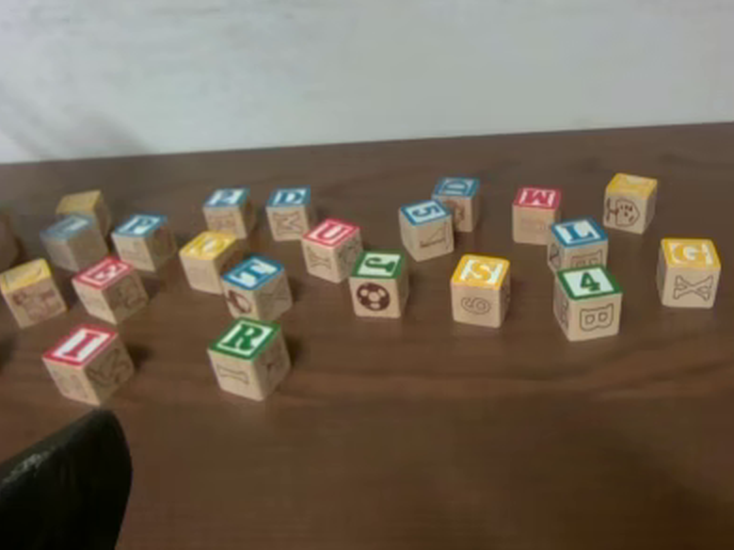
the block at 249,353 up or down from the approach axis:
down
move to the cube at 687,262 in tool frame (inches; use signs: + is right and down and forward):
(+6.0, +3.6, +9.7)
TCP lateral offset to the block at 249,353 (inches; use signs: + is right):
-3.7
